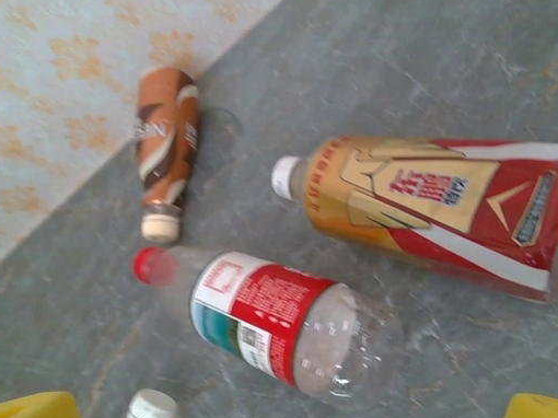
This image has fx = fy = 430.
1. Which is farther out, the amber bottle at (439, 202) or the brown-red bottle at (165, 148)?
brown-red bottle
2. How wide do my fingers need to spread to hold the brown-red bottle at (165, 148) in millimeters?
53
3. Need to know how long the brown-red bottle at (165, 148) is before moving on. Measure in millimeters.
167
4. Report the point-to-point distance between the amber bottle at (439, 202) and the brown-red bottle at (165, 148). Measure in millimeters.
269
